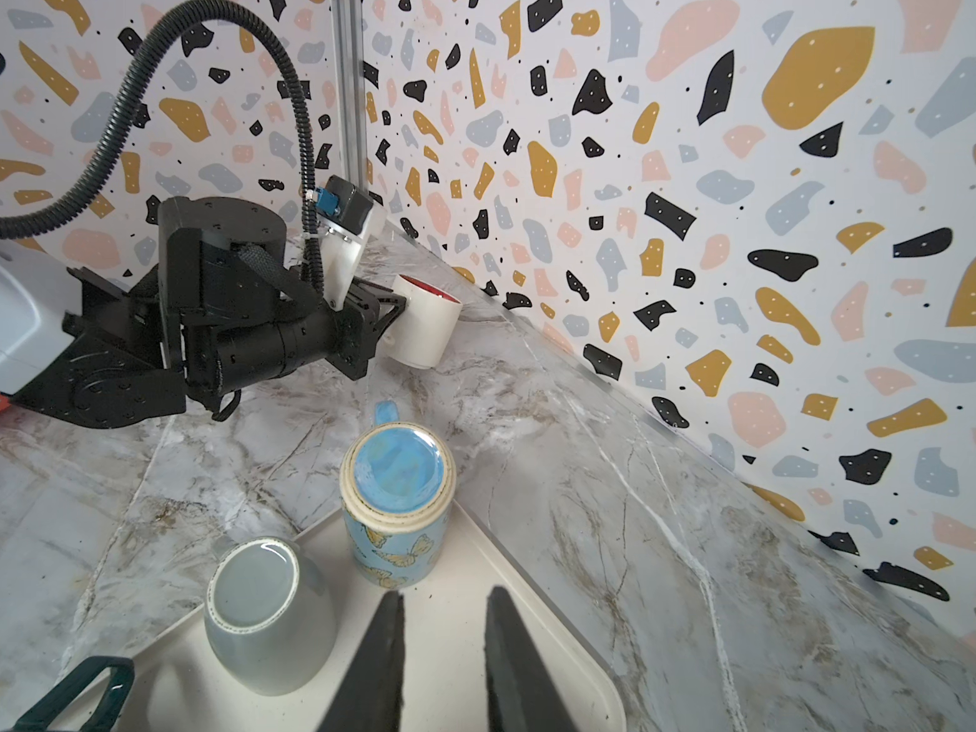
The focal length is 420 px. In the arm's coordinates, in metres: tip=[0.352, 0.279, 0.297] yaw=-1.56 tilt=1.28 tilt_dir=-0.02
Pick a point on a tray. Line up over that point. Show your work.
Tray: at (190, 706)
Where the gripper would land: below the picture
Offset right in the picture ≈ -0.153 m
Offset up in the picture ≈ 0.028 m
Picture right, in the arm's axes = (cos(yaw), sin(yaw)) = (cos(-1.56), sin(-1.56)) = (0.011, -1.000)
Picture up, in the arm's axes = (-sin(yaw), cos(yaw)) = (1.000, 0.011)
Move = offset right × picture right + offset up × picture up = -0.153 × (0.011, -1.000) + 0.028 × (1.000, 0.011) = (0.026, 0.153) m
Target = tip + move = (0.352, 0.279) + (0.026, 0.153) = (0.378, 0.432) m
Distance to move = √(0.026² + 0.153²) = 0.155 m
Lined up already (within 0.02 m)? 0.155 ≥ 0.02, so no
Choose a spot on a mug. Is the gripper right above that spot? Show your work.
Mug: at (270, 609)
Where the gripper would land: below the picture
Offset right in the picture ≈ -0.087 m
Offset up in the picture ≈ 0.055 m
Picture right, in the arm's axes = (cos(yaw), sin(yaw)) = (cos(-1.56), sin(-1.56)) = (0.011, -1.000)
Picture up, in the arm's axes = (-sin(yaw), cos(yaw)) = (1.000, 0.011)
Move = offset right × picture right + offset up × picture up = -0.087 × (0.011, -1.000) + 0.055 × (1.000, 0.011) = (0.054, 0.088) m
Target = tip + move = (0.352, 0.279) + (0.054, 0.088) = (0.406, 0.367) m
Distance to move = √(0.054² + 0.088²) = 0.103 m
Lined up (within 0.02 m)? 0.103 ≥ 0.02, so no
